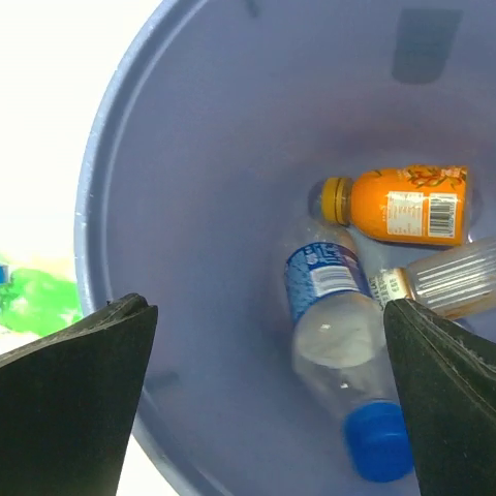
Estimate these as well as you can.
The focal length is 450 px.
the blue bin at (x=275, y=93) offset from the fingertips along pointing direction - 0.13 m
